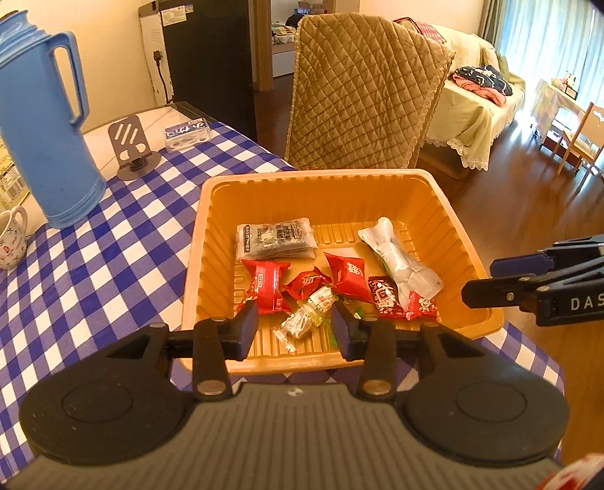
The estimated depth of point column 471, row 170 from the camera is 5.7ft.
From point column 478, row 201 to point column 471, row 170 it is 1.2ft.
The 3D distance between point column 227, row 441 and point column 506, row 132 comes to 11.7ft.
